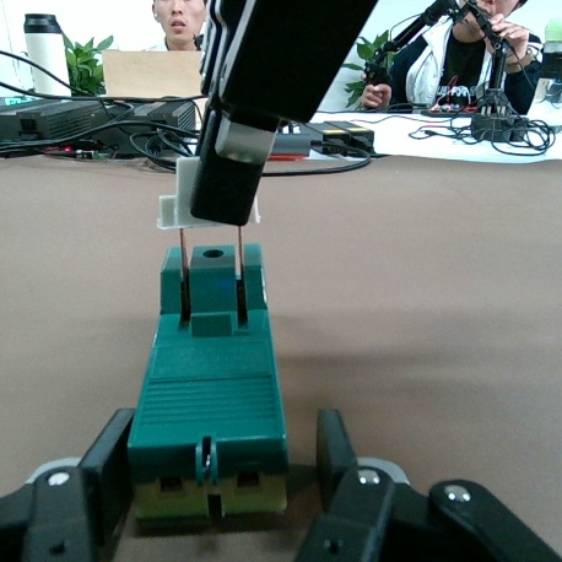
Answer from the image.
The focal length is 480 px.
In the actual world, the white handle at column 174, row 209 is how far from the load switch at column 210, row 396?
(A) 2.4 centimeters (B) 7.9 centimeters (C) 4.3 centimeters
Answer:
(B)
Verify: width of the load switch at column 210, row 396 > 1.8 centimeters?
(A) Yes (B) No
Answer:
(A)
